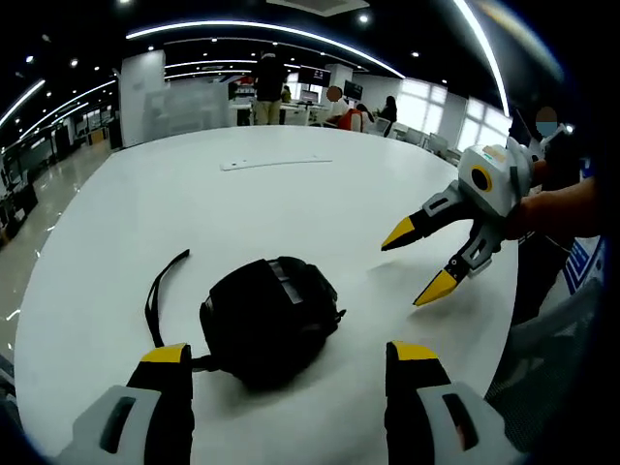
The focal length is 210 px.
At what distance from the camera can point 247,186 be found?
34.9 centimetres

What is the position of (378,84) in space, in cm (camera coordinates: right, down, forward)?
(252.8, -524.0, 476.1)

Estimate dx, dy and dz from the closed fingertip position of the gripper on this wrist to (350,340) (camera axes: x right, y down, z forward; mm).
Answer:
(40, 24, 48)

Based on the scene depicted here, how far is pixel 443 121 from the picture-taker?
3.747m

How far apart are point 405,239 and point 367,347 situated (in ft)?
0.440

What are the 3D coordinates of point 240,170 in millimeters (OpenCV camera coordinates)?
(-125, -159, 400)

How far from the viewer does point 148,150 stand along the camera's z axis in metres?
0.534

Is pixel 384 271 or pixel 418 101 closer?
pixel 384 271

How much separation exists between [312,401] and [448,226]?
1.328 feet

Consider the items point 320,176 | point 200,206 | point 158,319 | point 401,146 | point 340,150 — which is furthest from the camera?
point 401,146

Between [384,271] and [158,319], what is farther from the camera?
[384,271]

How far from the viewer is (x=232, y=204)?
0.984 feet

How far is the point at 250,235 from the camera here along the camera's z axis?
0.251 m

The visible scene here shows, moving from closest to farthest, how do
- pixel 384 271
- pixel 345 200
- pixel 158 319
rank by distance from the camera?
pixel 158 319
pixel 384 271
pixel 345 200

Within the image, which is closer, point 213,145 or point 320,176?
point 320,176

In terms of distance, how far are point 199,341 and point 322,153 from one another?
0.562 m

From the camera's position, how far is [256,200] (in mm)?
315

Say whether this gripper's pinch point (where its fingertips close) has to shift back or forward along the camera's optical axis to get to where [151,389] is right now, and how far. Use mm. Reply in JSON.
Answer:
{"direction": "back", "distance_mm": 69}

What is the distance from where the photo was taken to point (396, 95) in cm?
448.9

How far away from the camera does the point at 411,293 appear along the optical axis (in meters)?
0.209

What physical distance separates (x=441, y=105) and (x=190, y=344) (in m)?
6.490

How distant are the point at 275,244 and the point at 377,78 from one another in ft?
24.524

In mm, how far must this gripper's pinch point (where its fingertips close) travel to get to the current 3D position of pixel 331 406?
65

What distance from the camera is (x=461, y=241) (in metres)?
0.312

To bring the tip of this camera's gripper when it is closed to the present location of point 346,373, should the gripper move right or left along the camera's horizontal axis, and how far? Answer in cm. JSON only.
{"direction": "right", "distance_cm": 3.4}

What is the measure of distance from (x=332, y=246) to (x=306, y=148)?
44.4 centimetres

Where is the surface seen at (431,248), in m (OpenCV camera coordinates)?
(0.208, 0.003, 0.279)
